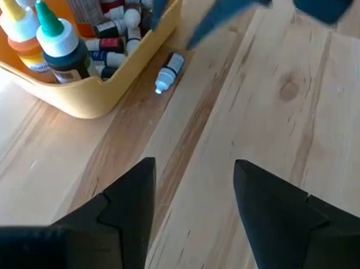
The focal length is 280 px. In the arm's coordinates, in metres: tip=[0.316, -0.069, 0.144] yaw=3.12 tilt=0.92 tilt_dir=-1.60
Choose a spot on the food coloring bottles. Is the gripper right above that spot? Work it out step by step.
Food coloring bottles: pixel (61, 32)
Where the gripper would land: (185, 240)
Offset right in the image ≈ -0.096 m
Offset up in the image ≈ 0.130 m
Image right, in the arm's axes = (cos(yaw), sin(yaw)) = (cos(3.12), sin(3.12)) = (-1.000, 0.022)
Image up, in the arm's axes = (-sin(yaw), cos(yaw)) = (-0.022, -1.000)
Move = offset right × image right + offset up × image up = -0.096 × (-1.000, 0.022) + 0.130 × (-0.022, -1.000) = (0.093, -0.132) m
Target = tip + move = (0.316, -0.069) + (0.093, -0.132) = (0.409, -0.201) m
Length of the move = √(0.093² + (-0.132)²) = 0.161 m
Lined up (within 0.02 m)? 0.161 ≥ 0.02, so no
